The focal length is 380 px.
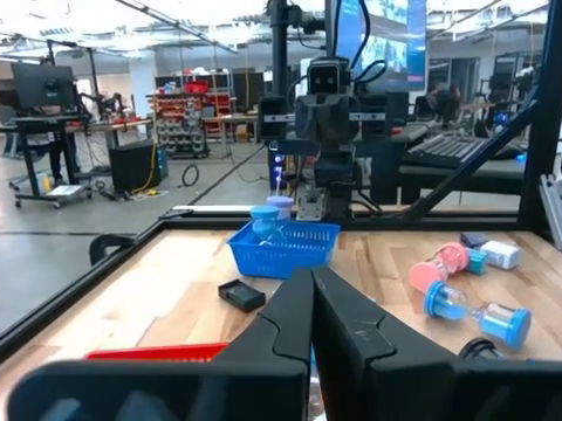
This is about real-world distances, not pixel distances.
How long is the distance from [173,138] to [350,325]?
5812mm

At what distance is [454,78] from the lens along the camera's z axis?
15.347 feet

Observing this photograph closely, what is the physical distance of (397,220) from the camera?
741mm

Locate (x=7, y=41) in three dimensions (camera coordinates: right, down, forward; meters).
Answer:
(-3.582, -2.217, 4.884)

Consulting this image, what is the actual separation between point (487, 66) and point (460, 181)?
4.81m

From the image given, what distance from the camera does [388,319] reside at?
0.07 meters

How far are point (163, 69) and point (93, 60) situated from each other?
0.90 metres

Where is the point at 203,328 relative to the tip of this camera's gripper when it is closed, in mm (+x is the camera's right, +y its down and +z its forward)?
(-101, 120, 337)

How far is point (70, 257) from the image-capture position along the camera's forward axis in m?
2.78

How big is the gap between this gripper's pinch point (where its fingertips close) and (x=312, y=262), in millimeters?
432

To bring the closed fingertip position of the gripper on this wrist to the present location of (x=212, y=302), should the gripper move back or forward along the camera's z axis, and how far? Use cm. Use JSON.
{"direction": "forward", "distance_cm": 39.3}

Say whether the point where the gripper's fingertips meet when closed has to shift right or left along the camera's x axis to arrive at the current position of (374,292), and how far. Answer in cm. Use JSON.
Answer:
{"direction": "right", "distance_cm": 11.7}

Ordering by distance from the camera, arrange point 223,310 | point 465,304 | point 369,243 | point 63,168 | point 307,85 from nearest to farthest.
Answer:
point 465,304, point 223,310, point 307,85, point 369,243, point 63,168

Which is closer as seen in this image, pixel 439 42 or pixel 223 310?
pixel 223 310

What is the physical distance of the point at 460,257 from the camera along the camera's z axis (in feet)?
1.81

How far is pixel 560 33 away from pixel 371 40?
1.955 ft

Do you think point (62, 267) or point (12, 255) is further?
point (12, 255)

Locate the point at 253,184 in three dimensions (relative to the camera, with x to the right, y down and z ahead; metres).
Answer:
(-0.325, -0.310, 4.477)

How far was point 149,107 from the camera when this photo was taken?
5318mm

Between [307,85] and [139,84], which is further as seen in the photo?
[139,84]

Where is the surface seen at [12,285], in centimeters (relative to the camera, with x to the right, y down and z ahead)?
(-172.9, 48.6, 238.9)

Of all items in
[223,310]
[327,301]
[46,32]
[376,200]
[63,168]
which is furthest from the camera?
[46,32]

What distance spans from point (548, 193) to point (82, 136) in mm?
5231

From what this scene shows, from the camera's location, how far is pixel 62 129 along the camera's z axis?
401.2 centimetres

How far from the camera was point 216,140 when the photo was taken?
19.779ft

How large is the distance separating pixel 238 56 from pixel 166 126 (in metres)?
1.42

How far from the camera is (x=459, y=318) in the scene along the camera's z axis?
43.5 cm
